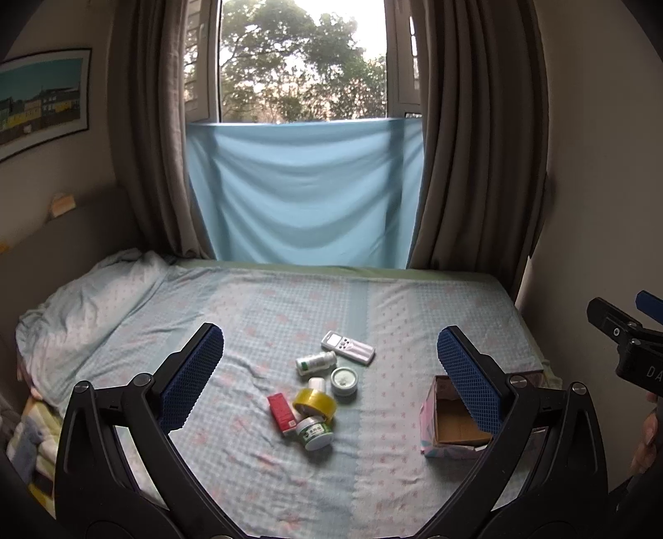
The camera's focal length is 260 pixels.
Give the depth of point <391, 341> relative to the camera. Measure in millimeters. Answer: approx. 726 mm
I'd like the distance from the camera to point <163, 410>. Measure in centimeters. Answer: approx. 6.2 cm
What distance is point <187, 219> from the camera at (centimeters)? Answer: approx. 109.8 cm
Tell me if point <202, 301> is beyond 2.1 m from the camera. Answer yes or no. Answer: no
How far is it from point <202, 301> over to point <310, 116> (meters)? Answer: approx. 0.947 m
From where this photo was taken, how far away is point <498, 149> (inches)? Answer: approx. 31.4 in
